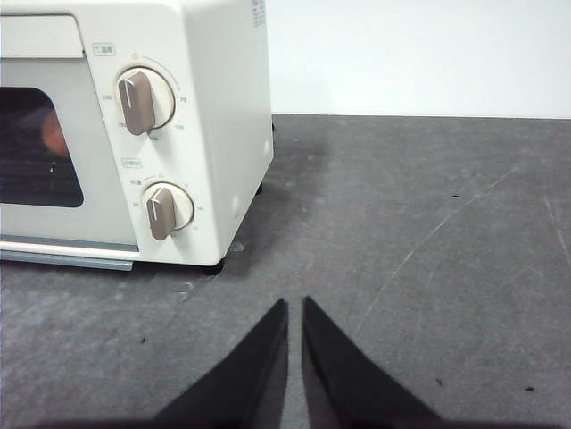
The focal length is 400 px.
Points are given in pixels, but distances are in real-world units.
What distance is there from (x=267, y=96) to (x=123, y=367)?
0.28 meters

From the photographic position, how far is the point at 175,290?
0.32 m

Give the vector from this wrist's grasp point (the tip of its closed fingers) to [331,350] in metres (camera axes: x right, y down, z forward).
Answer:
(0.007, 0.000, -0.036)

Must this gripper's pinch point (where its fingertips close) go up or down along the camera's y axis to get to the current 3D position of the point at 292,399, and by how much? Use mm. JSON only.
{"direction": "down", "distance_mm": 80}

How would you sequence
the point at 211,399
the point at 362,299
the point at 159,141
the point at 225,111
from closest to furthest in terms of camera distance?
the point at 211,399 < the point at 159,141 < the point at 225,111 < the point at 362,299

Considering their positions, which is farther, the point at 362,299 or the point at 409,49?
the point at 409,49

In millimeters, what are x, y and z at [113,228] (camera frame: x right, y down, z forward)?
(-134, 11, 302)

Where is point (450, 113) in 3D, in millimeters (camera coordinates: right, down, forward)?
(264, -168, 677)

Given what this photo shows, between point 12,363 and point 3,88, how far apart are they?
0.18 metres

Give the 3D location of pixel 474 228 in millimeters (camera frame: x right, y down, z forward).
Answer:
(175, 15, 389)

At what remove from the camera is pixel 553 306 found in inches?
11.75

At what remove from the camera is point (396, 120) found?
0.67m

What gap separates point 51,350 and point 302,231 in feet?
0.73

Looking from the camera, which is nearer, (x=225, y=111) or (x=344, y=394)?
(x=344, y=394)

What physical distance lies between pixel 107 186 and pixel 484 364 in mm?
277

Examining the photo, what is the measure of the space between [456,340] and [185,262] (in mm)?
200

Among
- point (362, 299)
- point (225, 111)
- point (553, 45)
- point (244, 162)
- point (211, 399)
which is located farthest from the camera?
point (553, 45)

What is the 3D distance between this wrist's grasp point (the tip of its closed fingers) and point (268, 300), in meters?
0.19

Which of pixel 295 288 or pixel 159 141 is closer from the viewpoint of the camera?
pixel 159 141

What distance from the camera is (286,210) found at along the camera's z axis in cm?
42.5

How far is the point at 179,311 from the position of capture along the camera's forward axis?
300mm

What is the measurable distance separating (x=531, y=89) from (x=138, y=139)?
2.061ft

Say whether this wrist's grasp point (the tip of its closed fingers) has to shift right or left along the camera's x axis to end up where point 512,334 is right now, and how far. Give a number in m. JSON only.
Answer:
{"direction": "right", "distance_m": 0.149}

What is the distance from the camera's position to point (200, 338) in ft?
0.91

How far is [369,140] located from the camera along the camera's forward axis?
23.38 inches

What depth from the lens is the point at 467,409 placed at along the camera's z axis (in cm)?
23.0

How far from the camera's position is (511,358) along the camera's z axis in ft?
0.85
